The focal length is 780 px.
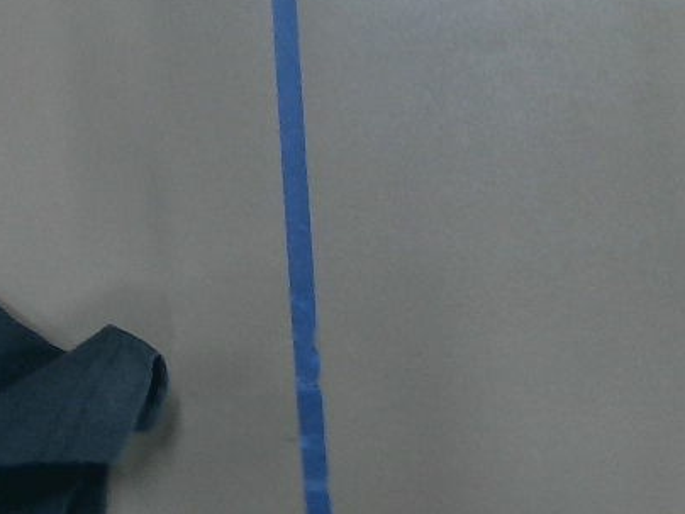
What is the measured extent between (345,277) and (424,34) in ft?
0.324

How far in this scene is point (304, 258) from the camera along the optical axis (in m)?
0.306

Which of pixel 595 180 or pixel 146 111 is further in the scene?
pixel 146 111

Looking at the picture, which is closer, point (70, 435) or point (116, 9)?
point (70, 435)

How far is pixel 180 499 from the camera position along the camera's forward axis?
30.6 cm

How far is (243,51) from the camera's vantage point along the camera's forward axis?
314mm

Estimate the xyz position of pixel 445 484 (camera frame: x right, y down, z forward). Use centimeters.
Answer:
(3.8, 8.4, 29.5)

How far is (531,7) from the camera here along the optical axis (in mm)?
303

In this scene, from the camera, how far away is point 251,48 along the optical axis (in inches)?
12.35

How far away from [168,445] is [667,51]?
0.788 feet

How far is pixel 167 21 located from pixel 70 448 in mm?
177

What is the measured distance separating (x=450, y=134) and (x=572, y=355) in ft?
0.306

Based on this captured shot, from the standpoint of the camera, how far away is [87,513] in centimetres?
30.6

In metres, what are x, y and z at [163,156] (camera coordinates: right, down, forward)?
(-0.073, -0.041, 0.315)

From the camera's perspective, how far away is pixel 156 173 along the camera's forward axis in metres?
0.315

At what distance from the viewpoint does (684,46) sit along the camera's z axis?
0.296 metres

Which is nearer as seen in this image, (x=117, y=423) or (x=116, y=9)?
(x=117, y=423)

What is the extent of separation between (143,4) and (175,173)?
73mm

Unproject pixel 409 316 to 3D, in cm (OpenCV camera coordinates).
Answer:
(2.5, 2.3, 30.0)

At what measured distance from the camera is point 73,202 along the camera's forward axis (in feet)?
1.044
